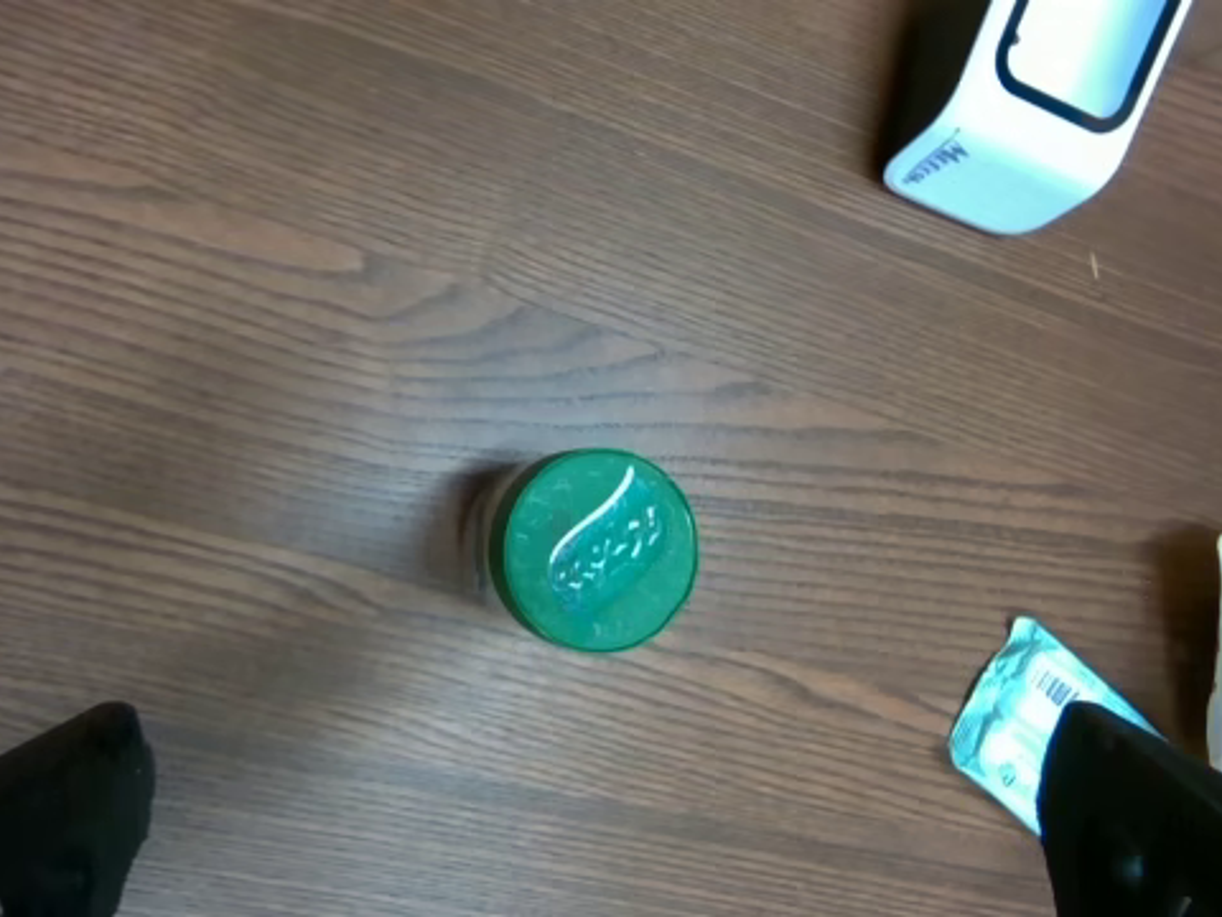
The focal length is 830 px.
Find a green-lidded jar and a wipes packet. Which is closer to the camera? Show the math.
Green-lidded jar: at (589, 536), depth ≈ 25.9 cm
Wipes packet: at (1037, 678), depth ≈ 40.1 cm
Compare the depths: 25.9 < 40.1
Closer: green-lidded jar
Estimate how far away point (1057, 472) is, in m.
0.42
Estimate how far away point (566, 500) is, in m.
0.26
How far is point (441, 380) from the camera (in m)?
0.34
